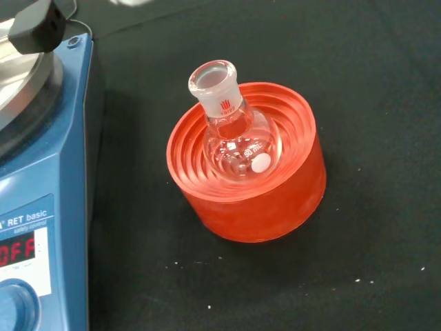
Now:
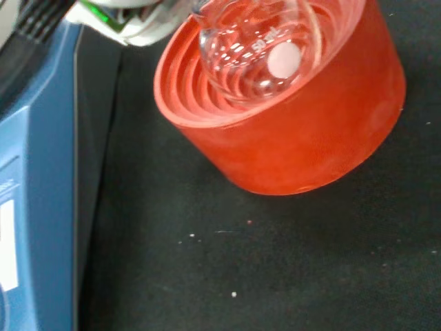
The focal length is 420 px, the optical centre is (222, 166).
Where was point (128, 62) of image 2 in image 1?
[111, 106]
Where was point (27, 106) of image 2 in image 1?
[57, 153]
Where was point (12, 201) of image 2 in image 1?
[45, 228]
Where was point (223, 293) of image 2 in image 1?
[201, 306]
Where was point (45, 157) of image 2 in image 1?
[69, 194]
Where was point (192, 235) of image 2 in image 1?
[176, 263]
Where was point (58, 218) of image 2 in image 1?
[77, 242]
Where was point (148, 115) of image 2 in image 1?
[134, 159]
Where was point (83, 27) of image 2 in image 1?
[87, 81]
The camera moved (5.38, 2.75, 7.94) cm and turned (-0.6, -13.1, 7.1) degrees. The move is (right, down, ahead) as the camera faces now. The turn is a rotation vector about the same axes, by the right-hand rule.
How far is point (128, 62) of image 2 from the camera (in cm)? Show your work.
In image 1: (111, 106)
Lens distortion: small
Corrected for the turn = (111, 106) rotated by (0.6, 13.1, -7.1) degrees = (203, 112)
Shift in x = 203 - 128 = 75 px
Pixels from centre = 203 - 222 = -19 px
Depth = (focal length · move right - pixels from centre · move ahead) / shift = (420 · 5.38 - (-19) · 7.94) / 75 = (2259.6 - (-150.86)) / 75 = 2410.46 / 75 = 32.1 cm
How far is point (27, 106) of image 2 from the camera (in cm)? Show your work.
In image 1: (57, 153)
Lens distortion: small
Corrected for the turn = (57, 153) rotated by (0.6, 13.1, -7.1) degrees = (160, 163)
Shift in x = 160 - 27 = 133 px
Pixels from centre = 160 - 222 = -62 px
Depth = (focal length · move right - pixels from centre · move ahead) / shift = (420 · 5.38 - (-62) · 7.94) / 133 = (2259.6 - (-492.28)) / 133 = 2751.88 / 133 = 20.7 cm
